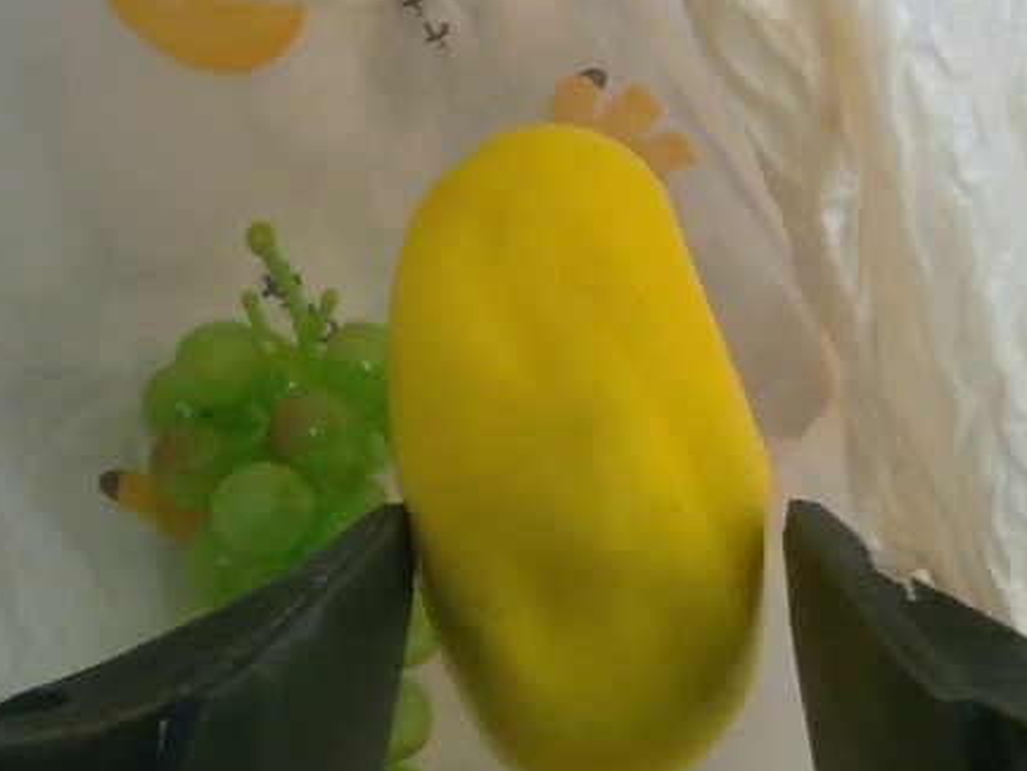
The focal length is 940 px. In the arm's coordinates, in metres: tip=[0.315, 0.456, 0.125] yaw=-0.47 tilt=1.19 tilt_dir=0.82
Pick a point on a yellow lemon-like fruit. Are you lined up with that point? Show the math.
Yellow lemon-like fruit: pixel (579, 470)
Going straight down, the gripper lands at: (599, 526)
Error right in the picture ≈ -0.017 m
Error up in the picture ≈ 0.005 m
Picture right, in the arm's axes = (cos(yaw), sin(yaw)) = (cos(-0.47), sin(-0.47)) = (0.892, -0.453)
Picture up, in the arm's axes = (-sin(yaw), cos(yaw)) = (0.453, 0.892)
Move = error right × picture right + error up × picture up = -0.017 × (0.892, -0.453) + 0.005 × (0.453, 0.892) = (-0.013, 0.012) m
Goal = tip + move = (0.315, 0.456) + (-0.013, 0.012) = (0.302, 0.468) m
Distance to move = √((-0.013)² + 0.012²) = 0.018 m
Lined up (within 0.02 m)? 0.018 < 0.02, so yes
